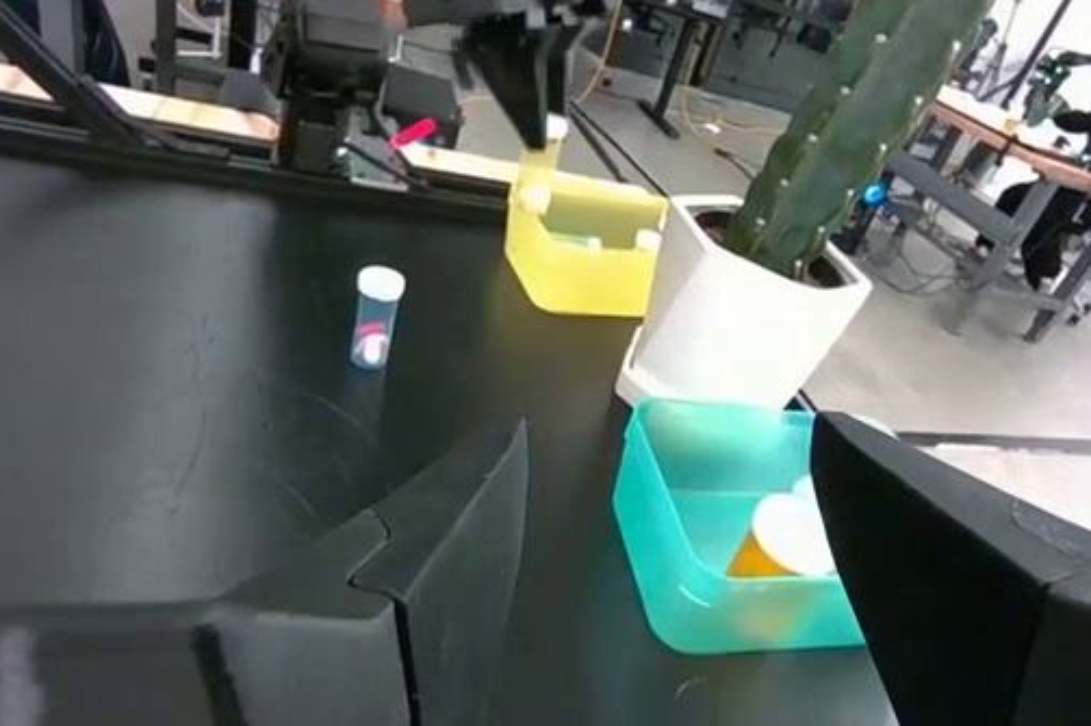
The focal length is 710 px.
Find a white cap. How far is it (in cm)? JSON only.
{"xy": [788, 527], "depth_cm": 33.7}
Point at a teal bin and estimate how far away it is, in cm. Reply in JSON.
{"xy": [716, 456], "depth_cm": 43.0}
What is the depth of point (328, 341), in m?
0.453
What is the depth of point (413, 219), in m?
0.621
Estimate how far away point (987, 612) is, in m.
0.066
